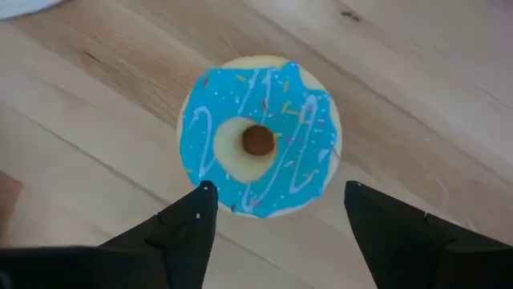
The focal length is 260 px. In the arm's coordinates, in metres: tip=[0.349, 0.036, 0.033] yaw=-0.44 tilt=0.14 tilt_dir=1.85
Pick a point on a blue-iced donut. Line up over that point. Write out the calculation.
Blue-iced donut: pixel (256, 140)
Spot straight below the gripper: (281, 177)
Error right in the image ≈ -0.013 m
Error up in the image ≈ 0.015 m
Image right, in the arm's axes = (cos(yaw), sin(yaw)) = (cos(-0.44), sin(-0.44)) = (0.905, -0.426)
Image up, in the arm's axes = (-sin(yaw), cos(yaw)) = (0.426, 0.905)
Move = error right × image right + error up × image up = -0.013 × (0.905, -0.426) + 0.015 × (0.426, 0.905) = (-0.005, 0.019) m
Target = tip + move = (0.349, 0.036) + (-0.005, 0.019) = (0.344, 0.055) m
Distance to move = √((-0.005)² + 0.019²) = 0.01965 m
Lined up to begin with (within 0.02 m)? 0.01965 < 0.02, so yes
